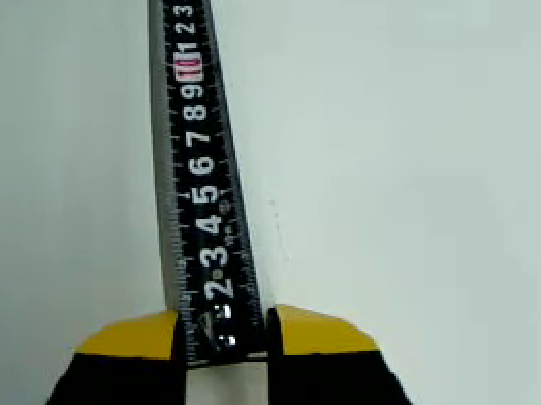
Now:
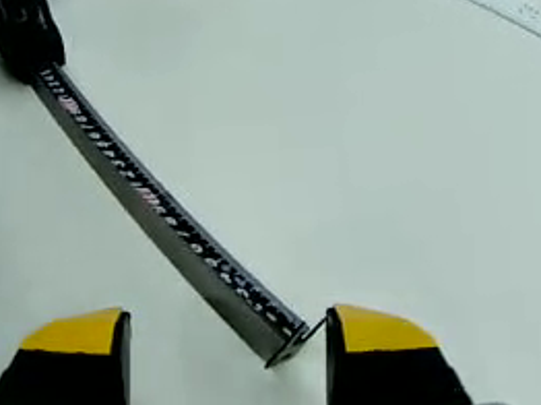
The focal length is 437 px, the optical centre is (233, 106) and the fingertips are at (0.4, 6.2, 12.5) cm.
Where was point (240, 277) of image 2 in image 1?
[233, 229]
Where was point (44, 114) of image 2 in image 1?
out of view
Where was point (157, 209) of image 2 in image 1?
[190, 88]
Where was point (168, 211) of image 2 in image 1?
[204, 94]
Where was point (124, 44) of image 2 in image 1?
out of view
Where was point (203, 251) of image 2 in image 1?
[211, 171]
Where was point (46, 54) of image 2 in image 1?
out of view
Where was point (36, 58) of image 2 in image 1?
out of view
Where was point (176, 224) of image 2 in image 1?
[202, 117]
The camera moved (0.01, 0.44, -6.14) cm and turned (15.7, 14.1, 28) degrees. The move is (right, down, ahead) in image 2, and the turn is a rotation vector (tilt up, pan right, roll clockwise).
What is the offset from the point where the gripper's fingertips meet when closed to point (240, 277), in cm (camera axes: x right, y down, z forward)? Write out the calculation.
Same point in image 1: (233, 229)
Lens distortion: small
Without the rotation = (233, 229) rotated by (-15.7, -14.1, -28) degrees = (219, 382)
Parallax in y = 382 - 277 = 105 px
Pixels from centre = 382 - 106 = 276 px
Depth = (focal length * move down - pixels from centre * move ahead) / parallax = (437 * 0.44 - 276 * (-6.14)) / 105 = (192.28 - (-1694.64)) / 105 = 1886.92 / 105 = 18.0 cm
Right of the camera: about 0.3 cm
Down from the camera: about 7.4 cm
From the fingertips = (right, down, depth) - fingertips = (0.3, 7.4, 18.0) - (0.4, 6.2, 12.5) = (-0.1, 1.2, 5.5) cm
Between the fingers? no
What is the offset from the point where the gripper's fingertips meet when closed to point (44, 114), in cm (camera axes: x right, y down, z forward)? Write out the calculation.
Same point in image 1: out of view, so can't triangulate
Depth by eye: about 28.2 cm
Right of the camera: about -13.0 cm
Down from the camera: about 0.5 cm
From the fingertips = (right, down, depth) - fingertips = (-13.0, 0.5, 28.2) - (0.4, 6.2, 12.5) = (-13.4, -5.7, 15.7) cm
Between the fingers? no
